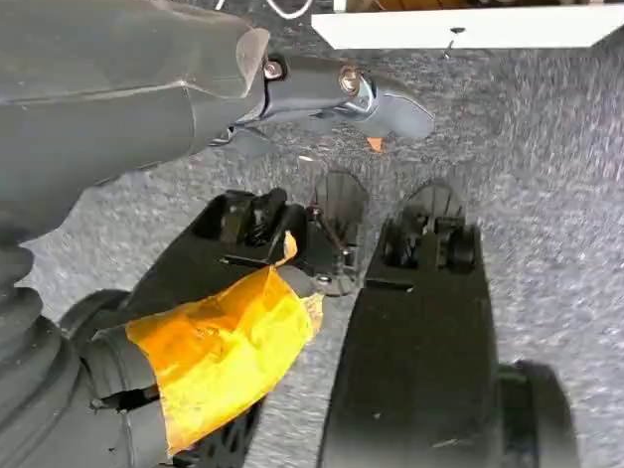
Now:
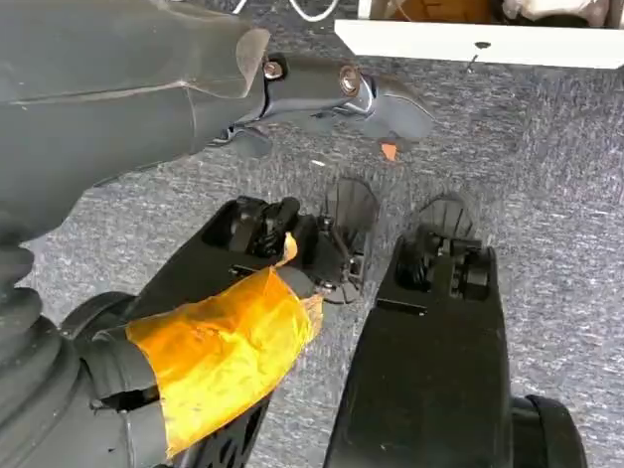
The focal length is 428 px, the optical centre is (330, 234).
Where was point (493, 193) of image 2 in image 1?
[479, 176]
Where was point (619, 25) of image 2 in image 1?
[589, 1]
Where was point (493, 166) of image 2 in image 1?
[477, 149]
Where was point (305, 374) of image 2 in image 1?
[307, 368]
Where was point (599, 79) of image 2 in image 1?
[575, 58]
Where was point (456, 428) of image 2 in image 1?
[446, 393]
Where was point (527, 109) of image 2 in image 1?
[506, 92]
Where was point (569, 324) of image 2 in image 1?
[563, 300]
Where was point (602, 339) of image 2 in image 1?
[596, 312]
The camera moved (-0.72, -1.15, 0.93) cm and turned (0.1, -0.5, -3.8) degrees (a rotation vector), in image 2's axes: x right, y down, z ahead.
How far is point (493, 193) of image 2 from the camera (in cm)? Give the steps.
Same point in image 1: (479, 176)
Lens distortion: small
Corrected for the turn = (479, 176) rotated by (-0.1, 0.5, 3.8) degrees = (487, 187)
Shift in x = 487 - 493 = -6 px, too small to triangulate
Depth by eye ≈ 73.2 cm
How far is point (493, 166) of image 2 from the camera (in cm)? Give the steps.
Same point in image 1: (477, 149)
Lens distortion: small
Corrected for the turn = (477, 149) rotated by (-0.1, 0.5, 3.8) degrees = (486, 160)
Shift in x = 486 - 493 = -7 px, too small to triangulate
Depth by eye ≈ 72.2 cm
